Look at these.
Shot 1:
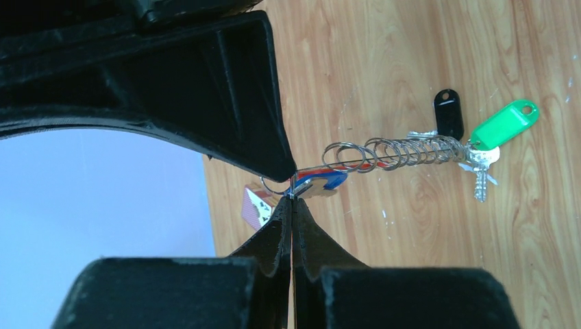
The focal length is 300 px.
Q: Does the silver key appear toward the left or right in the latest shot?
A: Right.
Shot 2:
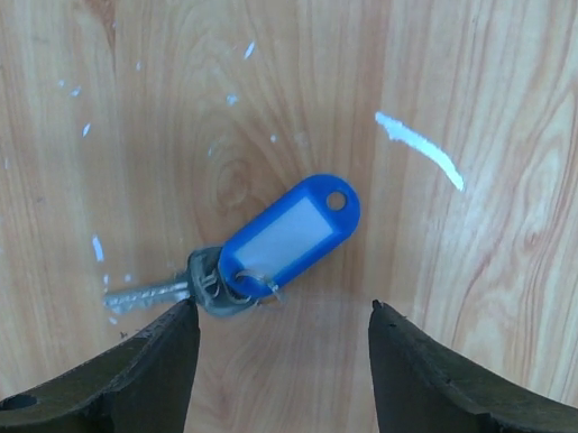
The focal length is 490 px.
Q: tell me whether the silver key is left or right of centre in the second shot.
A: Left.
